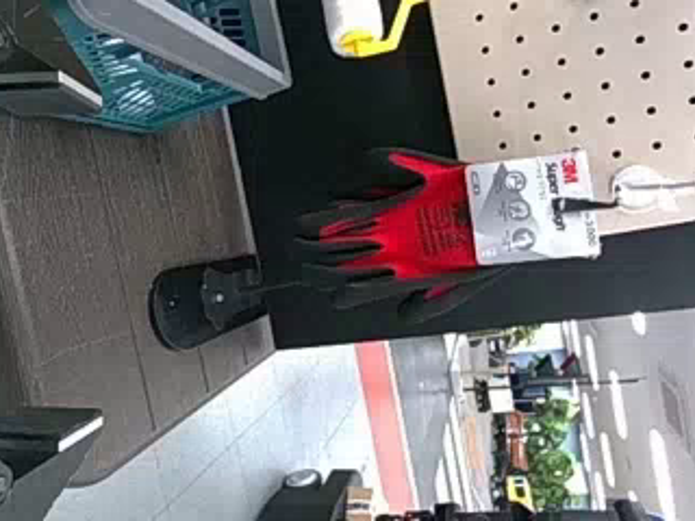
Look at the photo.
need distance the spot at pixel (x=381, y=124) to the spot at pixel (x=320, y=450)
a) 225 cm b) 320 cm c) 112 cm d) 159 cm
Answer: a)
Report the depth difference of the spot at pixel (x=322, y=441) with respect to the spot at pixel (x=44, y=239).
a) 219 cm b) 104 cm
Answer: a)
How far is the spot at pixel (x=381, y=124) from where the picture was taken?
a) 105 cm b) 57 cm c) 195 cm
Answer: b)
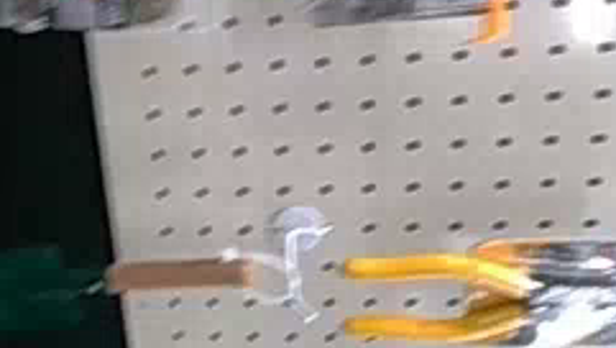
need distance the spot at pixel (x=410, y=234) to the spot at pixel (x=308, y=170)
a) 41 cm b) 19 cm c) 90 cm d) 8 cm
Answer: d)
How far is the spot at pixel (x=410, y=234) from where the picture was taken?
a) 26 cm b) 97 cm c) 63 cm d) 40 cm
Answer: d)
